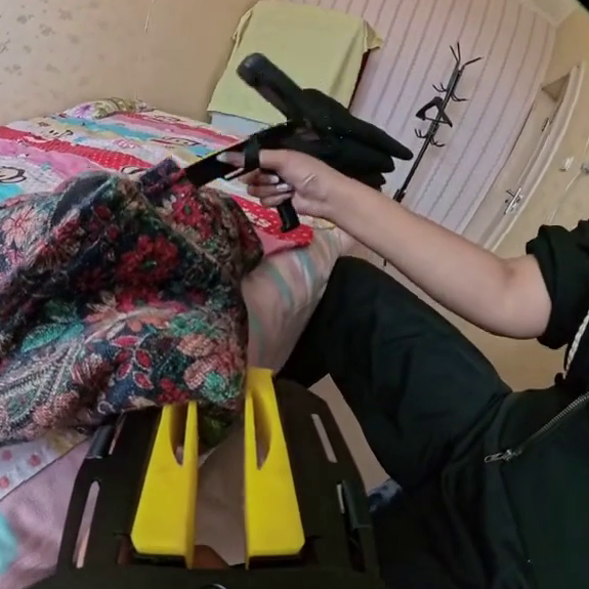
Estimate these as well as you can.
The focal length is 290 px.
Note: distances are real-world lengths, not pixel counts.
measured distance the point at (144, 163) to the point at (103, 144)	28.9 centimeters
the point at (57, 480) depth (from camera)	13.7 centimeters
farther-by the point at (413, 329) vs the point at (414, 471)	11.2 centimeters
range the point at (414, 471) to the point at (42, 159)	122.2 centimeters
distance from camera to the point at (466, 361)	47.0 centimeters
the point at (144, 163) distance from viewpoint	75.1 centimeters
viewer distance to the point at (42, 159)	63.3 centimeters
